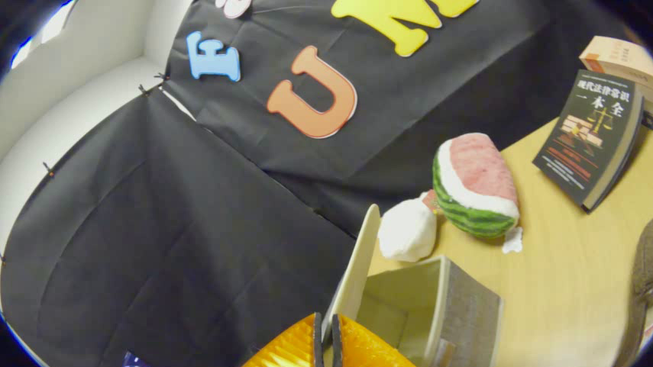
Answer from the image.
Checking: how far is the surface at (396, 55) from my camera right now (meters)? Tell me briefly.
Seen from the camera, the surface at (396, 55) lies at a depth of 0.59 m.
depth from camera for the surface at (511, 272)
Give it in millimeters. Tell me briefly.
The camera sees the surface at (511, 272) at a depth of 290 mm.
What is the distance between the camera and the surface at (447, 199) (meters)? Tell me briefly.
The surface at (447, 199) is at a depth of 0.42 m.
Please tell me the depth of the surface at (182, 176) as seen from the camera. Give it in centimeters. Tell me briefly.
From the lens, the surface at (182, 176) is about 91 cm away.
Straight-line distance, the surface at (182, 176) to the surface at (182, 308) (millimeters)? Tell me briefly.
A string stretched from the surface at (182, 176) to the surface at (182, 308) would measure 612 mm.
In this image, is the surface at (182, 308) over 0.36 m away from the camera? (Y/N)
Y
